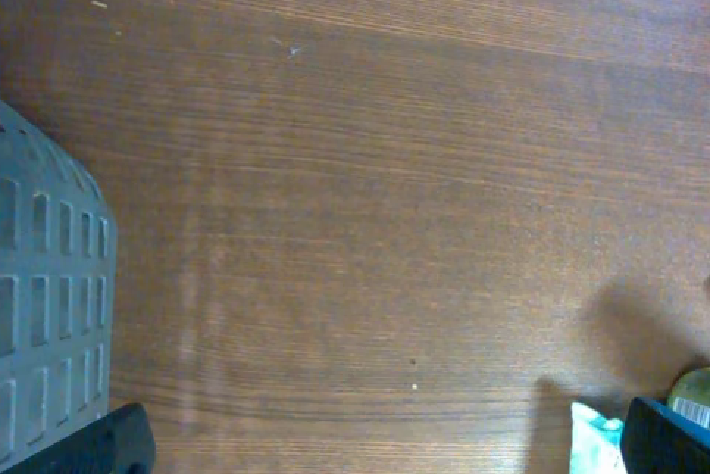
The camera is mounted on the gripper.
gripper advance needed to reach the grey slotted basket at x=15, y=215: 9.9 cm.
the grey slotted basket at x=15, y=215 L/R of the fingertips: Left.
gripper-frame vertical shift to the grey slotted basket at x=15, y=215: Up 0.8 cm.
